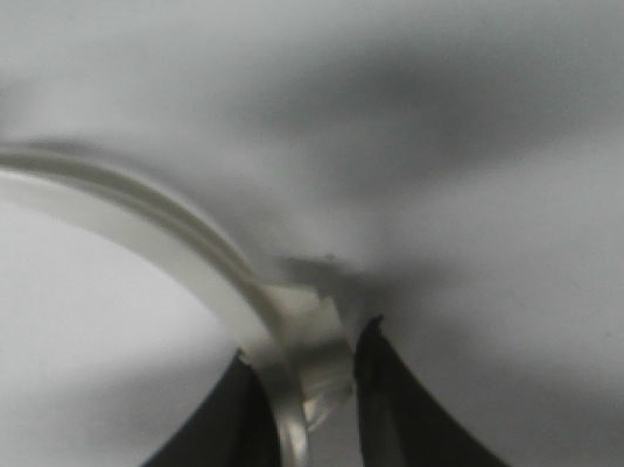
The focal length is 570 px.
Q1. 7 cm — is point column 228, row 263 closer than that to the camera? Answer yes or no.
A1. no

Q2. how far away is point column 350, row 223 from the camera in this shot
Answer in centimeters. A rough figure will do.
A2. 12 cm

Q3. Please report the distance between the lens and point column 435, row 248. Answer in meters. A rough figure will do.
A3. 0.12 m

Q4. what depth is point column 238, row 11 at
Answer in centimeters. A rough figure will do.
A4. 12 cm

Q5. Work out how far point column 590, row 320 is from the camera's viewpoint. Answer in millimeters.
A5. 124 mm

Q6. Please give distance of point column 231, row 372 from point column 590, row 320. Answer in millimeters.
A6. 78 mm

